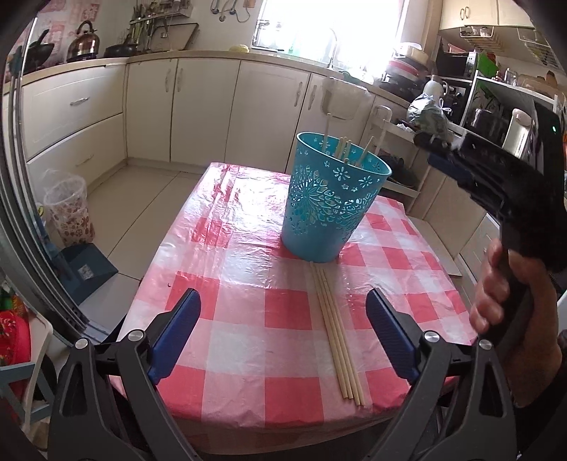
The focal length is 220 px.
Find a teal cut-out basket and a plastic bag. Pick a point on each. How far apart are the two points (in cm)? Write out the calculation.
Teal cut-out basket: pixel (331, 194), depth: about 25.2 cm
Plastic bag: pixel (424, 112), depth: about 76.5 cm
Difference in the image plane: about 80.9 cm
Depth difference = 76.5 - 25.2 = 51.3 cm
Straight-line distance = sqrt(difference in the image plane^2 + depth difference^2) = sqrt(80.9^2 + 51.3^2) = 95.8 cm
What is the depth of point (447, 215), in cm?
86.5
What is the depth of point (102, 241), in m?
0.758
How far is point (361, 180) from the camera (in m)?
0.233
